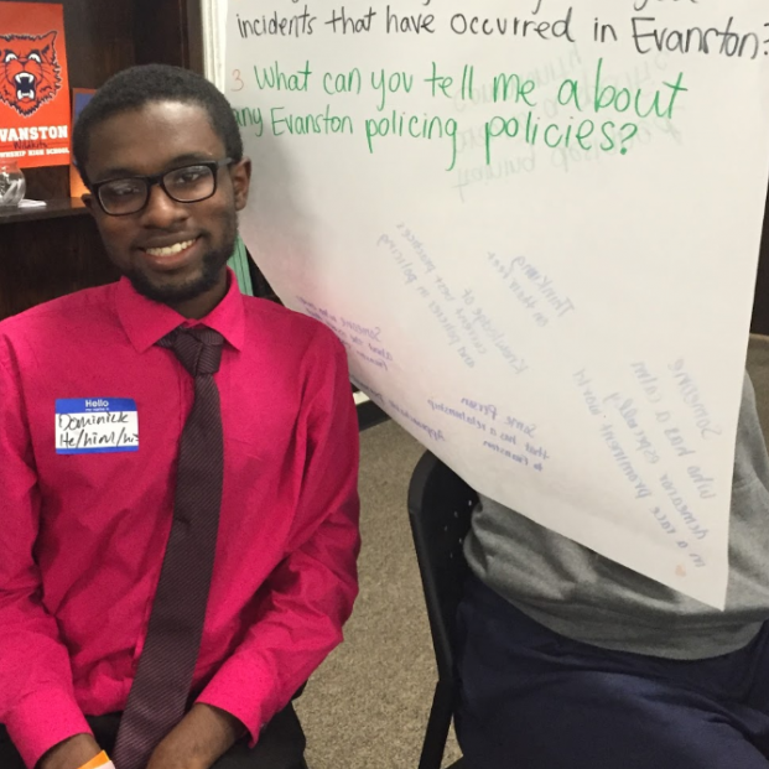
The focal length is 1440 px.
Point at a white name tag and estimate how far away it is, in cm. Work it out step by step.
Pixel: (97, 425)
Endpoints: (56, 426), (138, 424)
Size in the image = sqrt((138 - 56)^2 + (426 - 424)^2) = 82 px
Real size: about 7.8 cm
Depth = focal length * real size / size in the image = 1440 * 7.8 / 82 = 137.0 cm
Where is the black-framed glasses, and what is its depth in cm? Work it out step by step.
Pixel: (166, 180)
Endpoints: (97, 199), (237, 162)
Size in the image = sqrt((237 - 97)^2 + (199 - 162)^2) = 145 px
Real size: about 14.0 cm
Depth = focal length * real size / size in the image = 1440 * 14.0 / 145 = 139.0 cm
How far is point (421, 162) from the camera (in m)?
1.34
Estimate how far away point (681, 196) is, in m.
1.17
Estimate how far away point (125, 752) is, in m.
1.33
